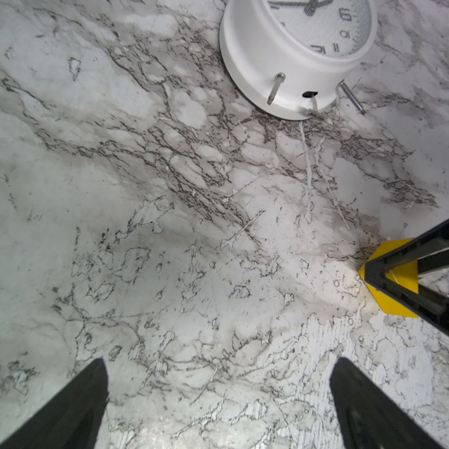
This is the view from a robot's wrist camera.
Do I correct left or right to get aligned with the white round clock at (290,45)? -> Right
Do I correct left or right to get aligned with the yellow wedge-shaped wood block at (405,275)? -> Right
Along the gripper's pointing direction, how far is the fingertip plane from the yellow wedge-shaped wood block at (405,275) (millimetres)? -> 94 millimetres
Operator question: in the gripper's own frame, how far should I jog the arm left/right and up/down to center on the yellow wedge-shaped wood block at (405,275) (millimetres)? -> 145 millimetres to the right and 27 millimetres down
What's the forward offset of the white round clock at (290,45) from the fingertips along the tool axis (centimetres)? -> 13.2 centimetres
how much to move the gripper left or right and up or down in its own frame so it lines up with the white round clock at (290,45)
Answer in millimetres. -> 49 millimetres to the right and 115 millimetres up
